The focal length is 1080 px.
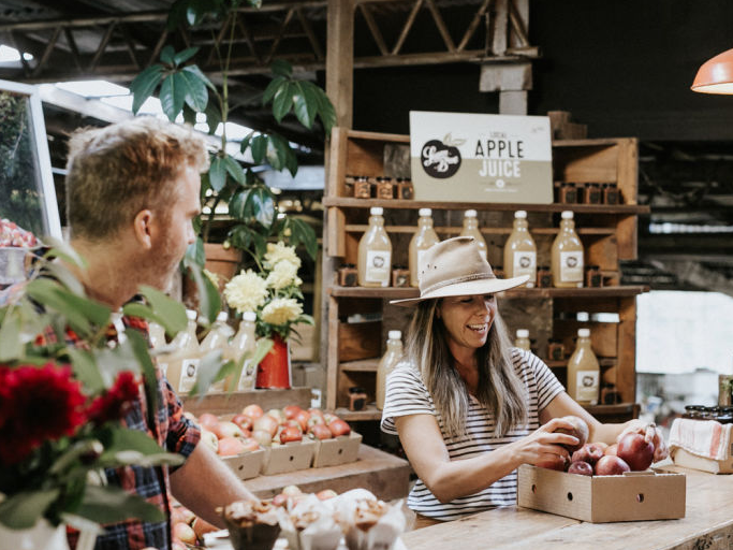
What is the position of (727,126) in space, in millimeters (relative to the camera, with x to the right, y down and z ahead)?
(2046, -844, 6058)

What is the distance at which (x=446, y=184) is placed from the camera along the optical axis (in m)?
4.90

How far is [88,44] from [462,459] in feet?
22.1

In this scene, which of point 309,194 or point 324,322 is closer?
point 324,322

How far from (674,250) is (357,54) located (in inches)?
337

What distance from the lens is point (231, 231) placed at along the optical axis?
5728 mm

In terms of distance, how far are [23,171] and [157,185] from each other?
6.32 ft

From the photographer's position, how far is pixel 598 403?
4.99 metres

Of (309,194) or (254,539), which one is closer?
(254,539)

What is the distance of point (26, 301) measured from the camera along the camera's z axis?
1.31 metres

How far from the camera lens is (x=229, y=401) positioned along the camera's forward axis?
4262 mm

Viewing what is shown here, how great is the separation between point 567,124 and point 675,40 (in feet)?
3.87

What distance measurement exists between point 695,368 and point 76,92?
12.0 metres

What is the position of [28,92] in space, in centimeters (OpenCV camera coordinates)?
(-110, -59, 358)

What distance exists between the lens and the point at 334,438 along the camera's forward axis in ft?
14.2

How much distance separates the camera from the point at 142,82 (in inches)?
212

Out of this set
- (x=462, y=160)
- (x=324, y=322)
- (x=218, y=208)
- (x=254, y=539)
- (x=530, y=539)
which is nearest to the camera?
(x=254, y=539)

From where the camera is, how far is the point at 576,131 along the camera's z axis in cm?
555

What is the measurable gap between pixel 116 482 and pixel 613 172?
12.7 ft

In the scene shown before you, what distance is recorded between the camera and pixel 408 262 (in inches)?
202

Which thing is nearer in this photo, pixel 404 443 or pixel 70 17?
pixel 404 443

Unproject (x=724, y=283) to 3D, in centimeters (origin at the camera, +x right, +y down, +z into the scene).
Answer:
(556, 13, 1658)

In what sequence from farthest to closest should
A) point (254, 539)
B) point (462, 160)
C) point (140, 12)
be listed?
point (140, 12) > point (462, 160) > point (254, 539)
